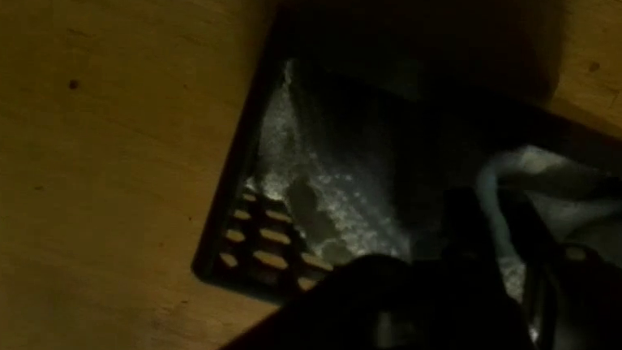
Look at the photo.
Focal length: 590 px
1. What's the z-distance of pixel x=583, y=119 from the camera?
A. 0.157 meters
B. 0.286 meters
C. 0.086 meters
B.
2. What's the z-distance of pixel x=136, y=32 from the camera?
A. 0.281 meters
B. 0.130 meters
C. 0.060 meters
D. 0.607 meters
A.
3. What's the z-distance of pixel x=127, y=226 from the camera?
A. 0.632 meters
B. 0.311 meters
B.
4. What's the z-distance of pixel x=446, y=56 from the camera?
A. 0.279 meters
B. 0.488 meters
A.
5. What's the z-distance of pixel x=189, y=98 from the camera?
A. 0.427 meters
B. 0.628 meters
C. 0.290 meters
C.
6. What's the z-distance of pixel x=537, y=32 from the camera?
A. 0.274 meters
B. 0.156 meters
A.
